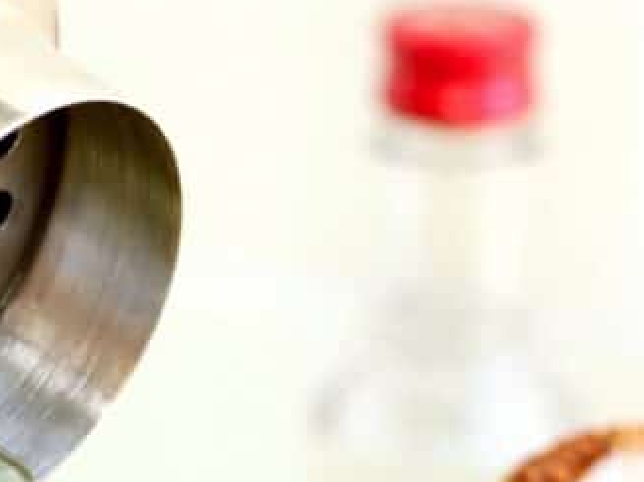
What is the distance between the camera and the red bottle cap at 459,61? Approximately 0.973 meters.
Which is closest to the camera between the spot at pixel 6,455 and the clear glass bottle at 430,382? The spot at pixel 6,455 is closest.
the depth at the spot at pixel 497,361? Somewhere near 1.037 meters.
